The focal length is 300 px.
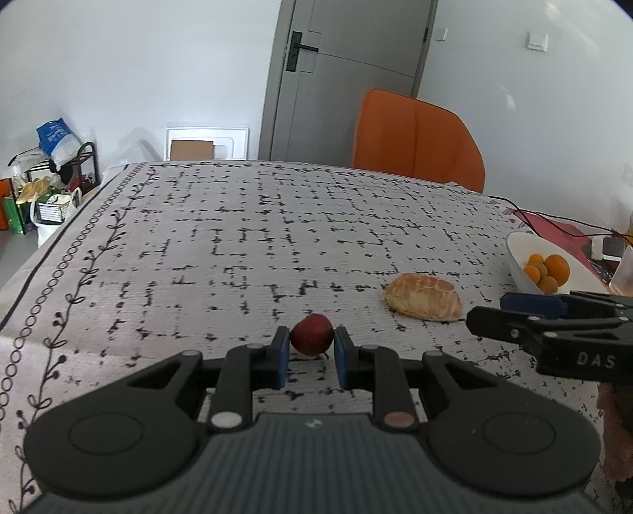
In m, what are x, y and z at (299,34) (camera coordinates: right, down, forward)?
(-0.076, -1.207, 1.203)

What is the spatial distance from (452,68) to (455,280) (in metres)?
1.511

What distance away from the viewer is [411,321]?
0.213 m

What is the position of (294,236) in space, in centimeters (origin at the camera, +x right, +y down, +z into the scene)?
(-1.8, -2.5, 27.2)

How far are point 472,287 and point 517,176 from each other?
98.9cm

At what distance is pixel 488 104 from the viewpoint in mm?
1002

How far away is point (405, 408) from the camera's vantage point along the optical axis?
0.064 m

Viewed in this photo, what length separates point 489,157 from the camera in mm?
1052

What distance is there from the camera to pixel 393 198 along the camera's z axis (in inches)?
15.74

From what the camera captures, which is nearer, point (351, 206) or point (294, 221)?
point (294, 221)

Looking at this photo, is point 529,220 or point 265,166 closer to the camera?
point 265,166

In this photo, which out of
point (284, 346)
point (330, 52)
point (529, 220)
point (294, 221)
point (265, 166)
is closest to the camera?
point (284, 346)

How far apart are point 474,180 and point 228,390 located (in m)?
0.919

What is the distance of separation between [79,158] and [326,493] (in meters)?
1.774

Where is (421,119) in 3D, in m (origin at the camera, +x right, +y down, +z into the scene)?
(0.318, -0.424, 0.750)

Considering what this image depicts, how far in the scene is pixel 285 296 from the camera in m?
0.207

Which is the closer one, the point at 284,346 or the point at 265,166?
the point at 284,346

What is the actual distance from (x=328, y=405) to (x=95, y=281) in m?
0.188

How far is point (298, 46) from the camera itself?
4.079ft

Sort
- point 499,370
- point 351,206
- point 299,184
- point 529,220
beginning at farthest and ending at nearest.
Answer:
point 529,220, point 299,184, point 351,206, point 499,370

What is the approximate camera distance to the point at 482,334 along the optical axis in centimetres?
16.0

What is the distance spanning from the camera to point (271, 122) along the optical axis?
4.886 ft

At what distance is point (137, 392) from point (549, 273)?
0.405 meters
